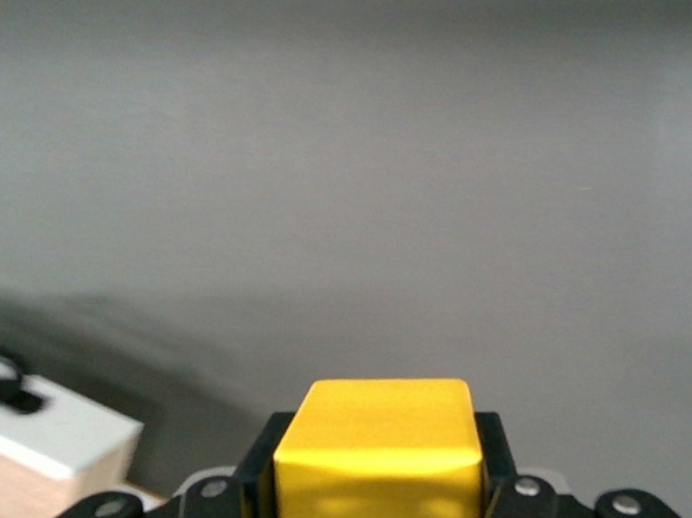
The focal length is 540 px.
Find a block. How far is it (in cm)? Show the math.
Location: (378, 471)
Opposite edges: (274, 483), (483, 483)
Apparent size = 483 − 274 = 209 px
Actual size ≈ 4.8 cm
Depth = focal length × actual size / apparent size = 540 × 4.8 / 209 = 12.4 cm
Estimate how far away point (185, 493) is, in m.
0.11
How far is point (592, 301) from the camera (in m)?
0.49
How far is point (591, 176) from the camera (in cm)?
47.2
